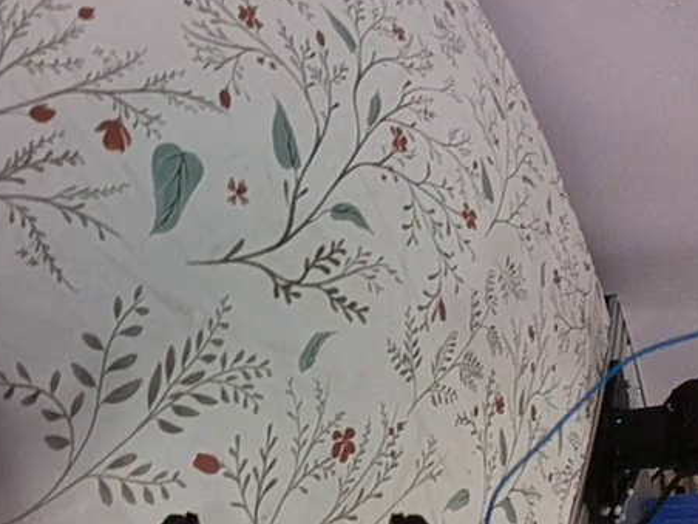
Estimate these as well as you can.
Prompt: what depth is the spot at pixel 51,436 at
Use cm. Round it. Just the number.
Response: 11

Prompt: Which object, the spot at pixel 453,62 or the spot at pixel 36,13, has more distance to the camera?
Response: spot at pixel 453,62

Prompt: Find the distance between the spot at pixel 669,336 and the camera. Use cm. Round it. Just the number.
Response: 63

